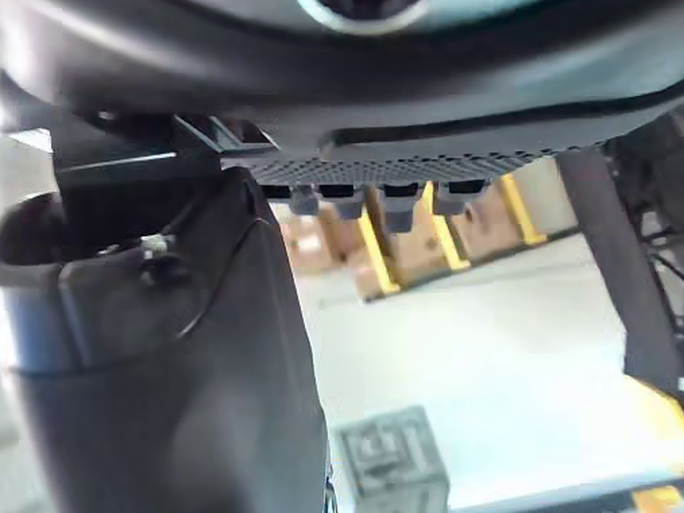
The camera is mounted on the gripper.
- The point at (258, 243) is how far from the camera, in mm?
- 69 mm
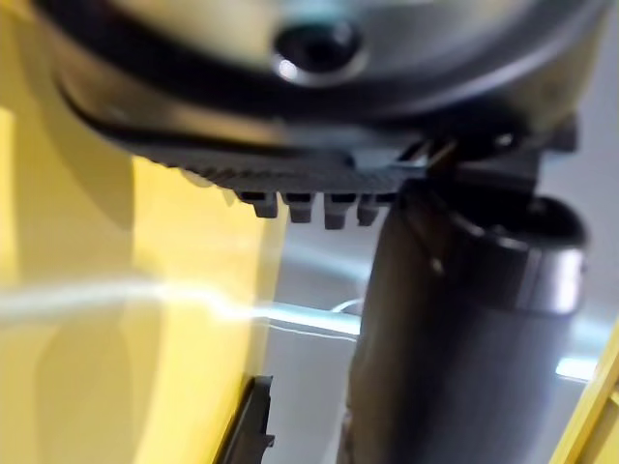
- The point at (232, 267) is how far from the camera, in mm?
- 237 mm
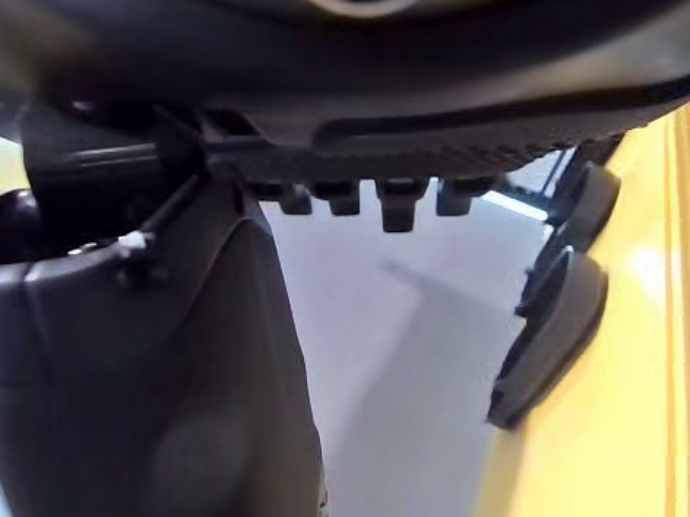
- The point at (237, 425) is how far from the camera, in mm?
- 60 mm
